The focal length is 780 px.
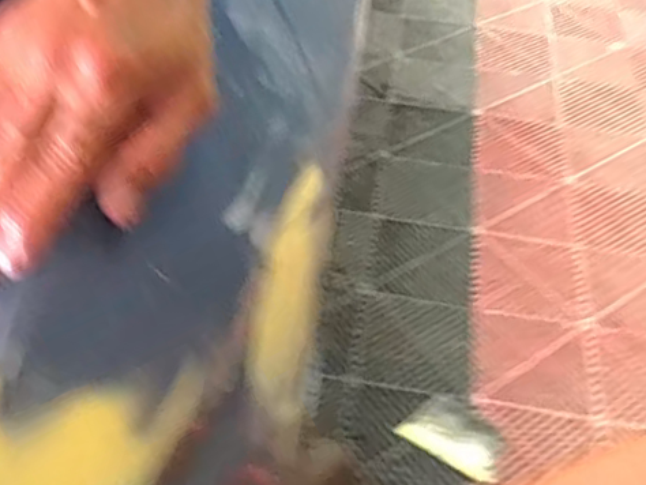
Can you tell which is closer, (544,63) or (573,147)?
(573,147)

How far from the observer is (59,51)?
0.33 meters

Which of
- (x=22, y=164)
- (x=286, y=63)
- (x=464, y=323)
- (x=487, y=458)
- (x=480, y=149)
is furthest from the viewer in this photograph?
(x=480, y=149)

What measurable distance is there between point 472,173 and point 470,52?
0.51 metres

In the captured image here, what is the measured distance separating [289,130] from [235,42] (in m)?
0.07

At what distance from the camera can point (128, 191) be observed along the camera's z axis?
0.35 meters

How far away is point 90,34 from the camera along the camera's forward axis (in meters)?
0.33

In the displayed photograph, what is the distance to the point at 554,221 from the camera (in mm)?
1608

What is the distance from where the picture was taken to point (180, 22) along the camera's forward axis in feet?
1.17

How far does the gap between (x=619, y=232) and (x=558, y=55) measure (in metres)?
0.68

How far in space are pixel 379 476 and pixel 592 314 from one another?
0.55 meters

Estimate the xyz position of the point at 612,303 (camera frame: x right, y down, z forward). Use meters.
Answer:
(0.540, 0.113, 1.458)

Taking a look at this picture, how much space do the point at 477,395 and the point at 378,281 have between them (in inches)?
10.95

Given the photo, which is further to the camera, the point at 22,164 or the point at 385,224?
the point at 385,224

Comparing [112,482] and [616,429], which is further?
[616,429]

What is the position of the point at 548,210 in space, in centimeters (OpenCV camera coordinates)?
(47.1, -6.7, 163.4)

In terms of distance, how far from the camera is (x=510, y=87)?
6.392 feet

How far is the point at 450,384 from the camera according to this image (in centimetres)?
128.9

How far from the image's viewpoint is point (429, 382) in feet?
4.23

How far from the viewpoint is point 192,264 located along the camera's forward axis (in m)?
0.40

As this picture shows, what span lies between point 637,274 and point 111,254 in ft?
4.48

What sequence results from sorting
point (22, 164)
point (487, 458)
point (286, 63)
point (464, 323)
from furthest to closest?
point (464, 323), point (487, 458), point (286, 63), point (22, 164)

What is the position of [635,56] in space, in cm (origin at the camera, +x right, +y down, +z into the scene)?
(84.5, -50.2, 212.4)
